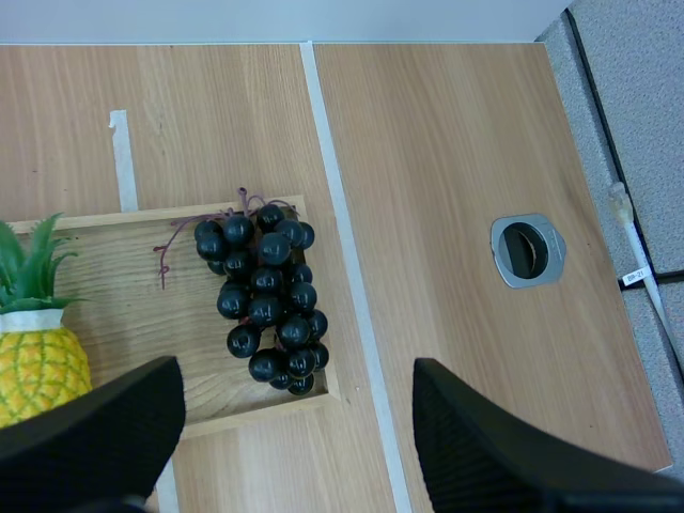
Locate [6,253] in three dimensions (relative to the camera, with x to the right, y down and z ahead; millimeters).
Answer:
(-201, -4, 244)

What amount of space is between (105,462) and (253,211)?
0.785 ft

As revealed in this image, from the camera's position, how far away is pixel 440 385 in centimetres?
9.3

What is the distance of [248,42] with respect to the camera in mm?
366

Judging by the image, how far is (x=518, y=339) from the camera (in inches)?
14.70

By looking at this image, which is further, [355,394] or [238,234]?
[355,394]

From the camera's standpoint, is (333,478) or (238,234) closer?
(238,234)

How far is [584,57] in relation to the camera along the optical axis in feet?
1.344

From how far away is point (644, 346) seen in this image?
397 mm

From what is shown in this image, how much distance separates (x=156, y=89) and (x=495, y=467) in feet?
1.212

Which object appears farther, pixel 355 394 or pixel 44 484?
pixel 355 394

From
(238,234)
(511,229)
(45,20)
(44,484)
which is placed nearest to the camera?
(44,484)

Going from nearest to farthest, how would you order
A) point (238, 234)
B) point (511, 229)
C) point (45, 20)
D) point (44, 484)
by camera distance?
point (44, 484), point (238, 234), point (45, 20), point (511, 229)

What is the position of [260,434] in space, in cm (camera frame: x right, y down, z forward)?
(-6.2, 12.9, 30.6)

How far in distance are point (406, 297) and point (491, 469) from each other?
0.290 metres

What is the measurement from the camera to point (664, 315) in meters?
0.375

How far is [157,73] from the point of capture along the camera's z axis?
0.341 m

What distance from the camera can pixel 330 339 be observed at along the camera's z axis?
1.089ft

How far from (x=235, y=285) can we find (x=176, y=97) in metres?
0.179

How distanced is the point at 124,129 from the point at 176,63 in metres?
0.074

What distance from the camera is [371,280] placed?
350mm

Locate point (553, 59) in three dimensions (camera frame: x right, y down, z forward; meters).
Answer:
(0.224, -0.217, 0.441)

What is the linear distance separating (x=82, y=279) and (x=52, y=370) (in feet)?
0.256
